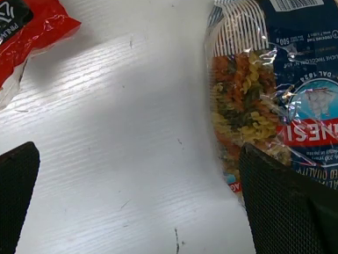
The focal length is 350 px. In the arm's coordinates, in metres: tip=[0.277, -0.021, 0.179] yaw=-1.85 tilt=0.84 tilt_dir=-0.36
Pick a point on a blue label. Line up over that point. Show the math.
Blue label: at (299, 89)
Going straight down, the gripper lands at: (129, 118)
Error right in the image ≈ 0.130 m
Error up in the image ≈ 0.027 m
Image right, in the arm's axes = (cos(yaw), sin(yaw)) = (cos(-1.85), sin(-1.85)) = (-0.276, -0.961)
Image up, in the arm's axes = (-sin(yaw), cos(yaw)) = (0.961, -0.276)
Move = error right * image right + error up * image up = 0.130 * (-0.276, -0.961) + 0.027 * (0.961, -0.276) = (-0.010, -0.132) m
Target = tip + move = (0.277, -0.021) + (-0.010, -0.132) = (0.267, -0.153) m
Distance to move = sqrt((-0.010)^2 + (-0.132)^2) = 0.132 m
Lined up already (within 0.02 m)? 0.132 >= 0.02, so no
